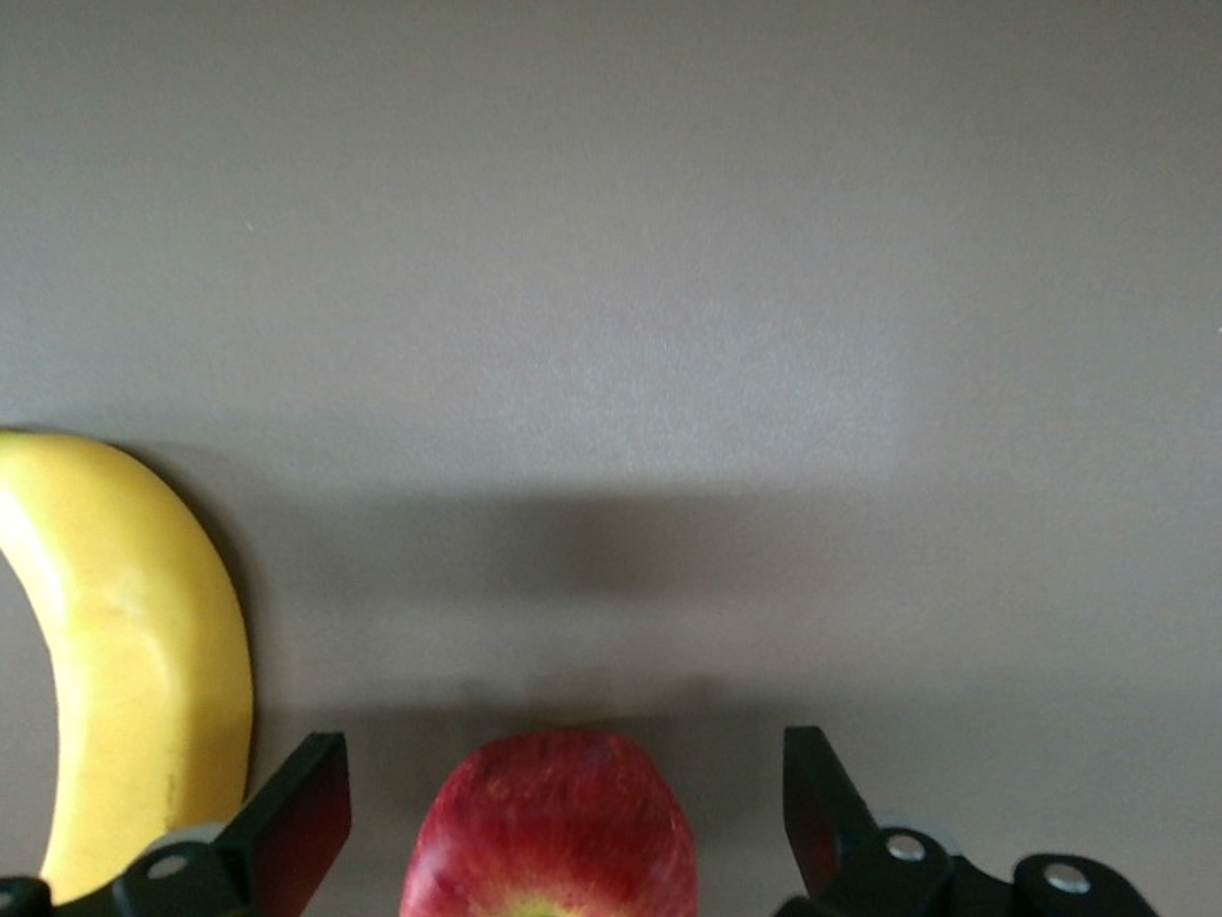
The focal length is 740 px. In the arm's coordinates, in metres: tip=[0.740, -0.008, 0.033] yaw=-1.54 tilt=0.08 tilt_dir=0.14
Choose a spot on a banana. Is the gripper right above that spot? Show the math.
Banana: pixel (134, 650)
Going straight down, the gripper lands at: (572, 735)
Gap right in the image ≈ -0.101 m
Gap up in the image ≈ 0.021 m
Image right, in the arm's axes = (cos(yaw), sin(yaw)) = (cos(-1.54), sin(-1.54)) = (0.031, -1.000)
Image up, in the arm's axes = (-sin(yaw), cos(yaw)) = (1.000, 0.031)
Move = gap right * image right + gap up * image up = -0.101 * (0.031, -1.000) + 0.021 * (1.000, 0.031) = (0.018, 0.102) m
Target = tip + move = (0.740, -0.008) + (0.018, 0.102) = (0.758, 0.094) m
Distance to move = sqrt(0.018^2 + 0.102^2) = 0.104 m
Lined up (within 0.02 m)? 0.104 >= 0.02, so no
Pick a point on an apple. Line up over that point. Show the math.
Apple: pixel (550, 831)
Going straight down, the gripper lands at: (572, 735)
Gap right in the image ≈ -0.002 m
Gap up in the image ≈ -0.011 m
Image right, in the arm's axes = (cos(yaw), sin(yaw)) = (cos(-1.54), sin(-1.54)) = (0.031, -1.000)
Image up, in the arm's axes = (-sin(yaw), cos(yaw)) = (1.000, 0.031)
Move = gap right * image right + gap up * image up = -0.002 * (0.031, -1.000) + (-0.011) * (1.000, 0.031) = (-0.011, 0.002) m
Target = tip + move = (0.740, -0.008) + (-0.011, 0.002) = (0.729, -0.006) m
Distance to move = sqrt((-0.011)^2 + 0.002^2) = 0.011 m
Lined up to begin with (within 0.02 m)? 0.011 < 0.02, so yes
